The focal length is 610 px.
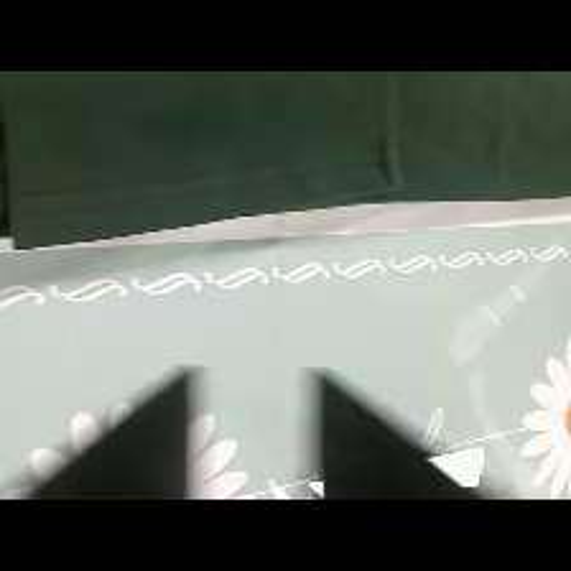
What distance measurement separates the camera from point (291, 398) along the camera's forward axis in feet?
1.049

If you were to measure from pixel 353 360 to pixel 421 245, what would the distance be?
7.4 centimetres

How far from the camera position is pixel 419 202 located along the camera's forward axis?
0.333 meters

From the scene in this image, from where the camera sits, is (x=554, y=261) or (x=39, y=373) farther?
(x=554, y=261)

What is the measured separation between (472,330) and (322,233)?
0.393 feet

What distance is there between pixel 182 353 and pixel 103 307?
44mm

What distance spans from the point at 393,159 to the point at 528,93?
0.100 metres

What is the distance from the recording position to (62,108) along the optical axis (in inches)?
9.88

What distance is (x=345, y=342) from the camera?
328 mm

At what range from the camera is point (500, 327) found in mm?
373

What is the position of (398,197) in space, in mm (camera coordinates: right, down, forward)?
(71, -52, 327)

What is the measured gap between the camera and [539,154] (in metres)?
0.362

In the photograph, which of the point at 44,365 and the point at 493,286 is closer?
the point at 44,365

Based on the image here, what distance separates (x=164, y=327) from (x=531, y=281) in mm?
231

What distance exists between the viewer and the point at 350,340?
0.329 metres

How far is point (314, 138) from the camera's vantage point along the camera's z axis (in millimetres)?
300

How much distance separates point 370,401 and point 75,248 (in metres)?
0.179

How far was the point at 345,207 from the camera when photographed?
1.031 ft

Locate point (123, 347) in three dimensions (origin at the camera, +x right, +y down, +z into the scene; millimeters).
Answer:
(-65, 24, 278)

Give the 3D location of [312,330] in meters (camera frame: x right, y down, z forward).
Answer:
(0.024, 0.018, 0.318)
